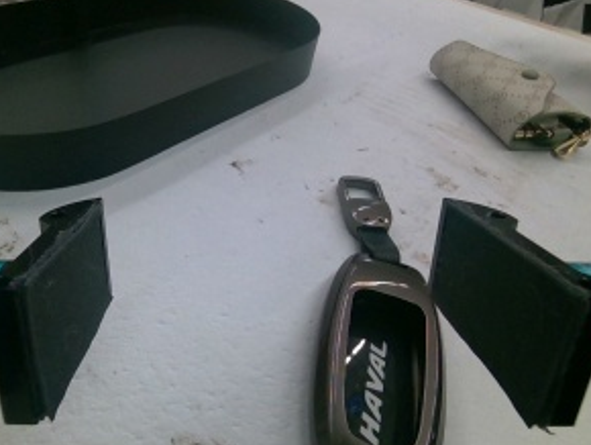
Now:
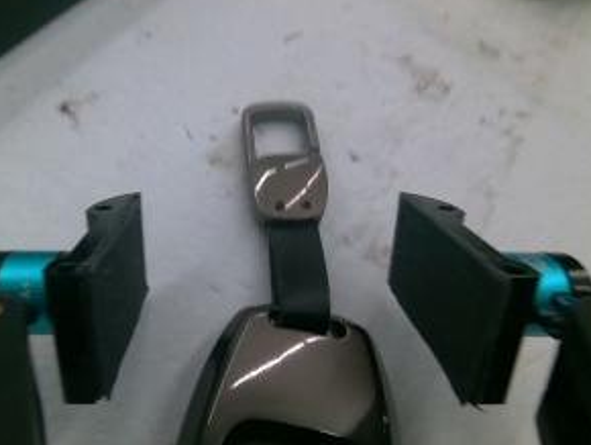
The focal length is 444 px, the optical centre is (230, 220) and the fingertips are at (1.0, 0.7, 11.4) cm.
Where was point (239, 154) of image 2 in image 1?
[336, 199]
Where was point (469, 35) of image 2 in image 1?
[468, 163]
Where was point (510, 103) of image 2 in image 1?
[494, 198]
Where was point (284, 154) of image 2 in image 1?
[366, 198]
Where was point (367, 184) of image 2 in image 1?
[411, 224]
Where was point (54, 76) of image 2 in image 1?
[226, 148]
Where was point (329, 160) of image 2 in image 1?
[390, 208]
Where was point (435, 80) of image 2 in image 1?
[448, 182]
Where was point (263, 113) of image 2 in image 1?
[351, 181]
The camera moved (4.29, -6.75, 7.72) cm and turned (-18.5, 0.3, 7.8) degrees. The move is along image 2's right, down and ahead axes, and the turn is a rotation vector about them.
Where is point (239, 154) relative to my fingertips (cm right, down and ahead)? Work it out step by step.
In image 1: (336, 199)
Lens distortion: small
Corrected for the turn = (336, 199) rotated by (18.5, -0.3, -7.8) degrees = (327, 33)
Shift in y = 33 − 154 = -121 px
Pixels from centre = 33 − 220 = -187 px
Depth = (focal length × move down − pixels from centre × move ahead) ÷ shift = (444 × (-6.75) − (-187) × 7.72) ÷ (-121) = (-2997 − (-1443.64)) ÷ (-121) = -1553.36 ÷ (-121) = 12.8 cm
Right of the camera = (x − centre x) × depth ÷ focal length = (239 − 230) × 12.8 ÷ 444 = 0.3 cm
Down from the camera = (y − centre y) × depth ÷ focal length = (154 − 220) × 12.8 ÷ 444 = -1.9 cm
Offset = (right, down, depth) − fingertips = (0.3, -1.9, 12.8) − (1.0, 0.7, 11.4) = (-0.7, -2.6, 1.4) cm
Between the fingers? no
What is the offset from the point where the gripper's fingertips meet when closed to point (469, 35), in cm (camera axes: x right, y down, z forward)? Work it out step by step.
In image 1: (468, 163)
Lens distortion: small
Corrected for the turn = (468, 163) rotated by (18.5, -0.3, -7.8) degrees = (471, -31)
Shift in y = -31 − 35 = -66 px
Pixels from centre = -31 − 220 = -251 px
Depth = (focal length × move down − pixels from centre × move ahead) ÷ shift = (444 × (-6.75) − (-251) × 7.72) ÷ (-66) = (-2997 − (-1937.72)) ÷ (-66) = -1059.28 ÷ (-66) = 16.0 cm
Right of the camera ≈ 8.7 cm
Down from the camera ≈ -6.8 cm
Offset = (right, down, depth) − fingertips = (8.7, -6.8, 16.0) − (1.0, 0.7, 11.4) = (7.7, -7.5, 4.6) cm
Between the fingers? no
